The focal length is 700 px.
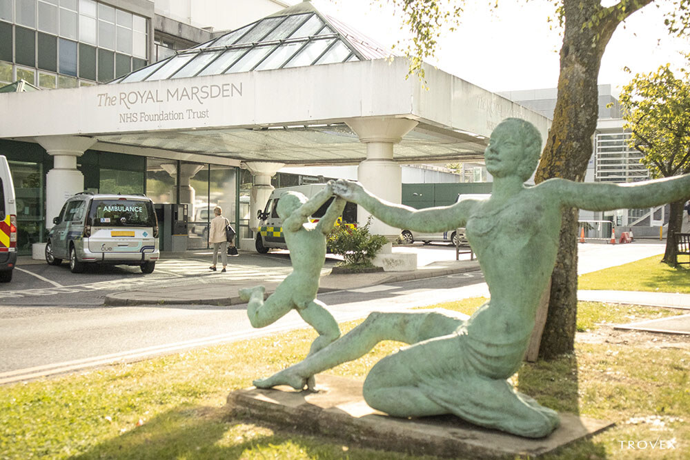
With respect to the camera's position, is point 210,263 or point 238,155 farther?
point 238,155

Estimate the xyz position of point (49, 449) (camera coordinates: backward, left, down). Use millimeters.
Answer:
(-4027, 1704, 1264)

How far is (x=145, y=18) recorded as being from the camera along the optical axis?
103 feet

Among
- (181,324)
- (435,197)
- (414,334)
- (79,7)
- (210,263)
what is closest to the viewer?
(414,334)

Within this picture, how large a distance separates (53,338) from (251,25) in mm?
16265

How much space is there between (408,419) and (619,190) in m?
1.72

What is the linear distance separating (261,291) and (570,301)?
3233 millimetres

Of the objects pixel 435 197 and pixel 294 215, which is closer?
pixel 294 215

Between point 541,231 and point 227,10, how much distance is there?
39.9m

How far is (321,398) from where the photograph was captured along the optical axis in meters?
4.54

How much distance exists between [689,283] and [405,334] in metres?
13.3

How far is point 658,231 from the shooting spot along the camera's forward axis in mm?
52531

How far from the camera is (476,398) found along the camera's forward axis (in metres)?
3.81

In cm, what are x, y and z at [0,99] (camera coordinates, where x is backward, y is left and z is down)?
(-2183, 1076, -407)

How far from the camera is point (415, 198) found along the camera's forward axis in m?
46.4

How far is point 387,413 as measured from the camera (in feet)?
13.3

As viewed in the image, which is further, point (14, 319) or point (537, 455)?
point (14, 319)

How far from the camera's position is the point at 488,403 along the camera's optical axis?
3781mm

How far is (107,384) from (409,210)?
304cm

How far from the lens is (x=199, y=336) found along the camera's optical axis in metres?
8.76

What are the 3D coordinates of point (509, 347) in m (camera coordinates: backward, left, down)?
(-3.77, -0.89, 0.63)

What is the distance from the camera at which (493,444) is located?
3584mm

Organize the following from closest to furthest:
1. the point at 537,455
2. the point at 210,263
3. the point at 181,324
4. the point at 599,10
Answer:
the point at 537,455
the point at 599,10
the point at 181,324
the point at 210,263
